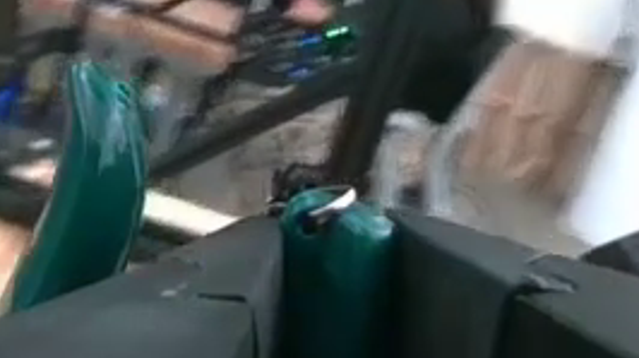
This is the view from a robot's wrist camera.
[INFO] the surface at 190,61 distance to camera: 74.6 inches
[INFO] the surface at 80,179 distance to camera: 3.7 inches
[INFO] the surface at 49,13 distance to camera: 71.4 inches
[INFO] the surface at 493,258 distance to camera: 3.2 inches
